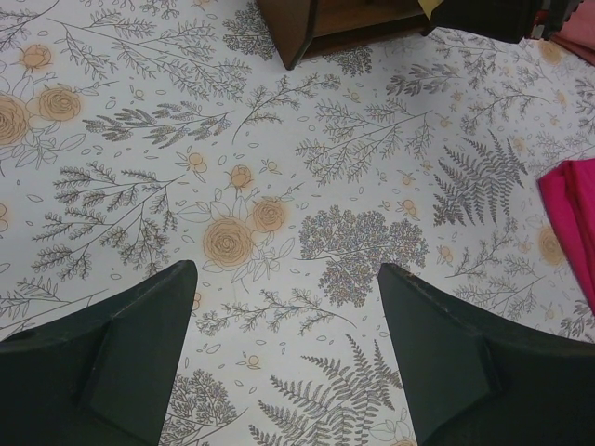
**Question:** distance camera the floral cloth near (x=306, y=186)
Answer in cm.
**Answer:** Around 32.1 centimetres.

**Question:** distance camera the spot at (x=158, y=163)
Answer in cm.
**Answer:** Around 28.2 centimetres.

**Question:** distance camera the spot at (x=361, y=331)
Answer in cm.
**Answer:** Around 31.3 centimetres.

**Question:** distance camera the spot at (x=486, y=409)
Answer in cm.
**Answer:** Around 7.0 centimetres.

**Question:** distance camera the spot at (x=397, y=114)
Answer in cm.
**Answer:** Around 36.9 centimetres.

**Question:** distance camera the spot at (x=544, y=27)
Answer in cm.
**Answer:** Around 25.8 centimetres.

